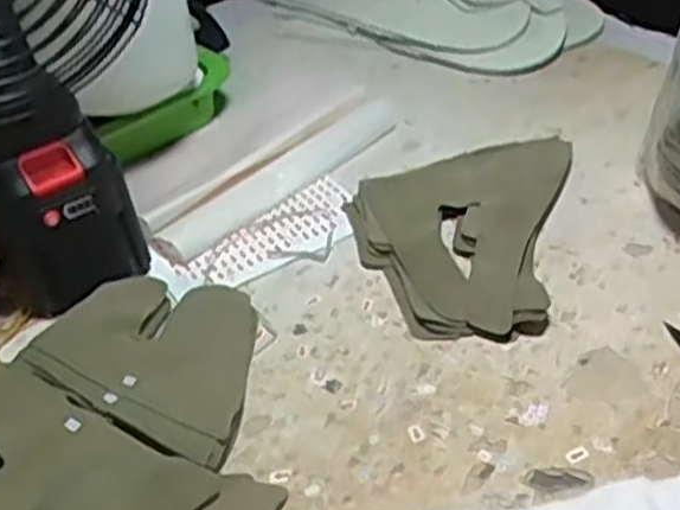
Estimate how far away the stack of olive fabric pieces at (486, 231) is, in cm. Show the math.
Opposite edges: (346, 206), (553, 205)
Actual size ≈ 13.6 cm
Size in pixels = √((553 - 346)² + (206 - 205)²) = 207 px
Focal length ≈ 860 px
Distance from the camera = focal length · actual size / size in pixels = 860 · 13.6 / 207 = 56.5 cm
